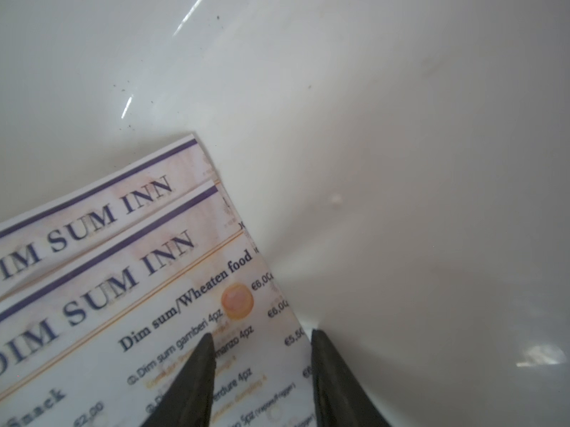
closer one? pixel (157, 41) / pixel (182, 378) Answer: Pixel (182, 378).
What distance is there between pixel (182, 378) and pixel (58, 201) (millimeters)? Answer: Approximately 84 mm.
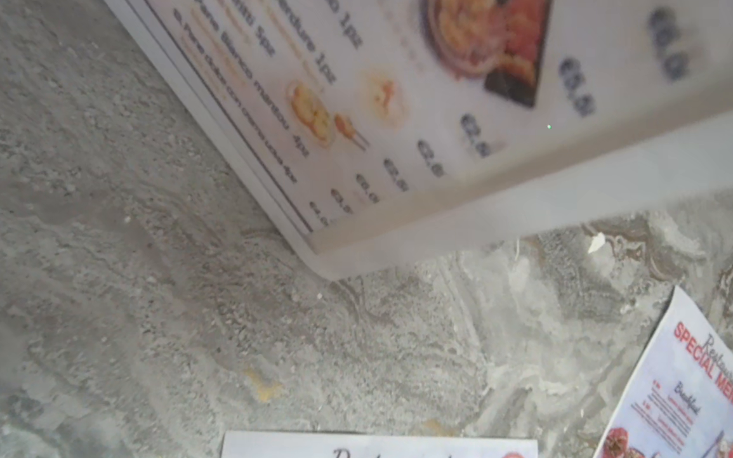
closer one? pixel (214, 361) / pixel (554, 444) Answer: Pixel (214, 361).
What distance is there between pixel (554, 444) and pixel (94, 377) (millimeters)? Answer: Approximately 190 mm.
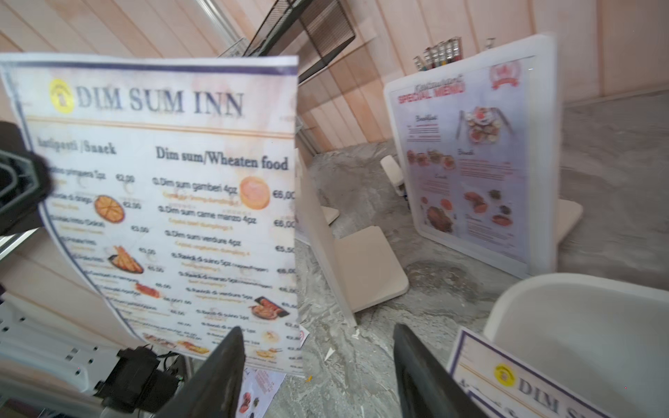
closer one? pixel (268, 162) / pixel (365, 332) Answer: Pixel (268, 162).
What distance is there between pixel (361, 288) and pixel (428, 40) (millimeters)? Answer: Approximately 465 mm.
